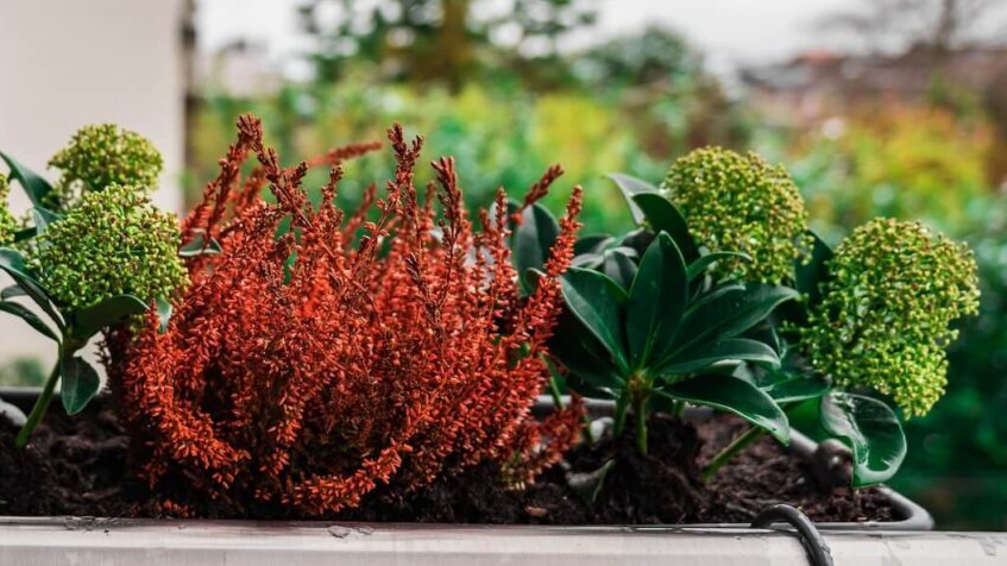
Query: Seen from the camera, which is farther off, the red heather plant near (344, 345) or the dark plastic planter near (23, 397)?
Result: The dark plastic planter
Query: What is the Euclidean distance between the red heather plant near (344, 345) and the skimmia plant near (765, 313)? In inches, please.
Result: 7.6 in
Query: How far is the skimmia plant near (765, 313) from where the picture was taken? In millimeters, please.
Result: 765 mm
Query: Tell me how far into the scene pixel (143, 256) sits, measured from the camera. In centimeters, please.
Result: 72.4 cm
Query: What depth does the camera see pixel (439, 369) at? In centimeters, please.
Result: 73.4 cm
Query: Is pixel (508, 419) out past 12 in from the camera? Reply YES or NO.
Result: YES
